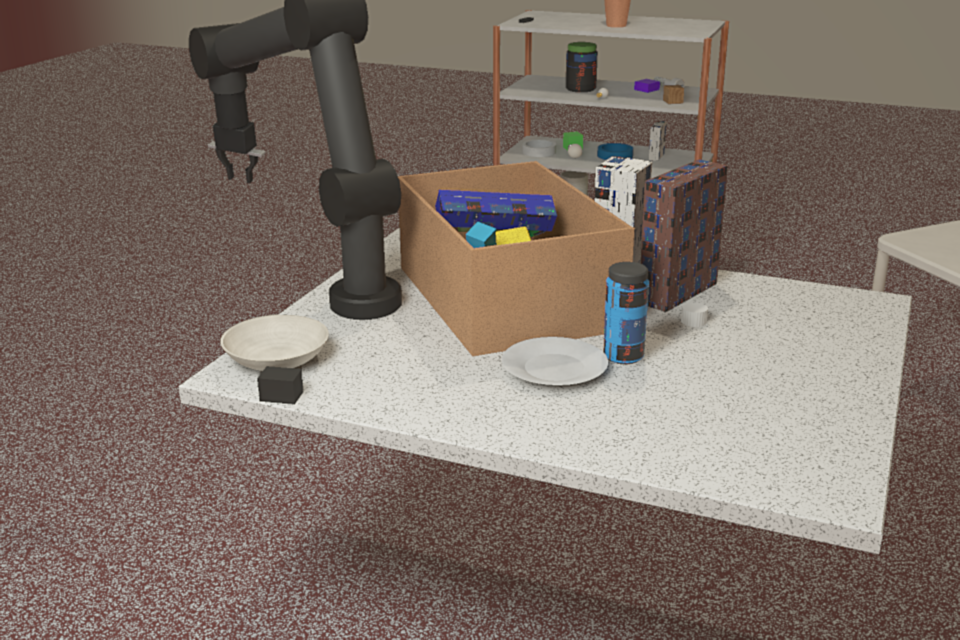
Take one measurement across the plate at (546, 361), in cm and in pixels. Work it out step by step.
True size: about 15.2 cm
Edge pixels: (502, 361), (607, 361)
Apparent size = 607 - 502 = 105 px
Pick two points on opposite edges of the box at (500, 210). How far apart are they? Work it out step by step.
True size: about 20.2 cm
Edge pixels: (435, 207), (556, 213)
Apparent size = sqrt((556 - 435)^2 + (213 - 207)^2) = 121 px
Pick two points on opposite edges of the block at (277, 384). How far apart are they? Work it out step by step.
True size: about 6.2 cm
Edge pixels: (257, 383), (302, 387)
Apparent size = sqrt((302 - 257)^2 + (387 - 383)^2) = 45 px
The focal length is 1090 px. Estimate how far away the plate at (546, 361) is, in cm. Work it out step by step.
Depth = focal length * true size / apparent size = 1090 * 15.2 / 105 = 157.8 cm
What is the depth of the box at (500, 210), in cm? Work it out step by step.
Depth = focal length * true size / apparent size = 1090 * 20.2 / 121 = 182.0 cm
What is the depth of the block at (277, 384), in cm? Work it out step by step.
Depth = focal length * true size / apparent size = 1090 * 6.2 / 45 = 150.2 cm
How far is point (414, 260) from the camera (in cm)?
185.9
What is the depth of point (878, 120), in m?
5.50
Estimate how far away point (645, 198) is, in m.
1.73
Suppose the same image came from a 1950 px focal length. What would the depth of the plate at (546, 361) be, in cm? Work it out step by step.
Depth = focal length * true size / apparent size = 1950 * 15.2 / 105 = 282.3 cm
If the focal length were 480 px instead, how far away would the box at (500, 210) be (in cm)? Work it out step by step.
Depth = focal length * true size / apparent size = 480 * 20.2 / 121 = 80.1 cm
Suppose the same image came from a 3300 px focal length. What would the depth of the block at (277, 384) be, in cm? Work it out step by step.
Depth = focal length * true size / apparent size = 3300 * 6.2 / 45 = 454.7 cm
